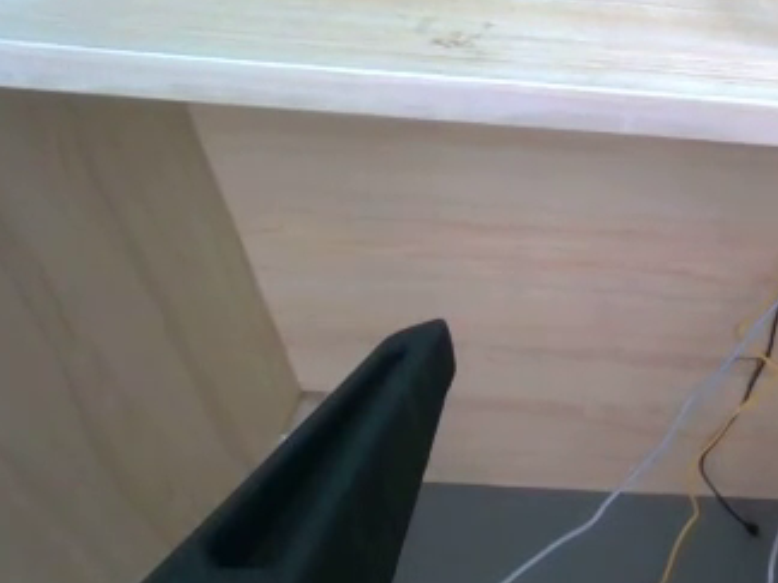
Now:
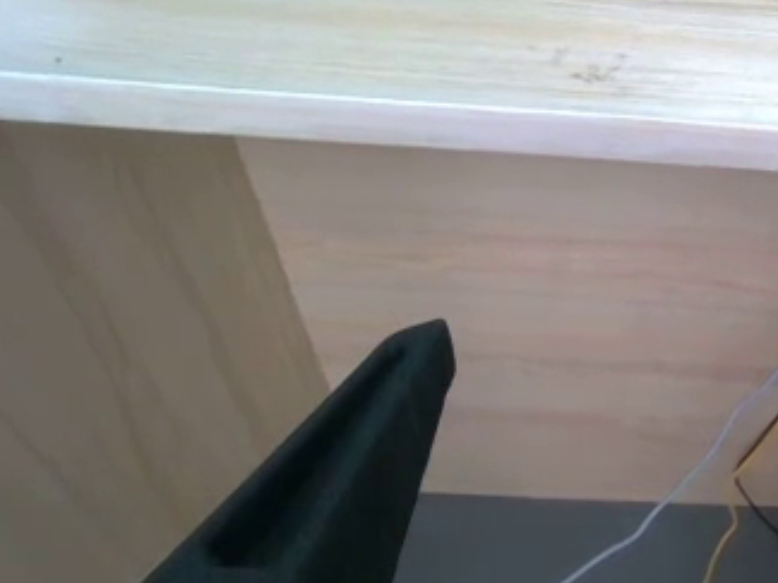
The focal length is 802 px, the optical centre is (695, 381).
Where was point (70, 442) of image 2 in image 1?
[11, 415]
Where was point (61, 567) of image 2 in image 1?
[0, 538]
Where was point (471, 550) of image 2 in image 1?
[437, 537]
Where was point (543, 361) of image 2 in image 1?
[505, 348]
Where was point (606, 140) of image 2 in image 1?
[455, 101]
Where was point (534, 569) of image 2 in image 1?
[498, 556]
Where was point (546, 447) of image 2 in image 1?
[511, 435]
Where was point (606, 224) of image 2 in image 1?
[560, 211]
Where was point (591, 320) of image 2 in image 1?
[550, 307]
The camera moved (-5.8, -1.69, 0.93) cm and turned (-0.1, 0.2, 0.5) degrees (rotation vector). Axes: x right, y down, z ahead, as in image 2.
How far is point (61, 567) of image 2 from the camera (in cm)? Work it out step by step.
Same point in image 1: (0, 538)
Lens distortion: small
Without the rotation = (0, 538) rotated by (0.1, -0.2, -0.5) degrees = (-3, 543)
Shift in x = -3 − 61 = -64 px
Pixels from centre = -3 − 695 = -698 px
Depth = (focal length × move right − pixels from centre × move ahead) ÷ shift = (802 × (-5.8) − (-698) × 0.93) ÷ (-64) = (-4651.6 − (-649.14)) ÷ (-64) = -4002.46 ÷ (-64) = 62.5 cm
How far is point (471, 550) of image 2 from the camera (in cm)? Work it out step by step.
Same point in image 1: (437, 537)
Lens distortion: small
Without the rotation = (437, 537) rotated by (0.1, -0.2, -0.5) degrees = (435, 538)
Shift in x = 435 − 471 = -36 px
Pixels from centre = 435 − 695 = -260 px
Depth = (focal length × move right − pixels from centre × move ahead) ÷ shift = (802 × (-5.8) − (-260) × 0.93) ÷ (-36) = (-4651.6 − (-241.8)) ÷ (-36) = -4409.8 ÷ (-36) = 122.5 cm
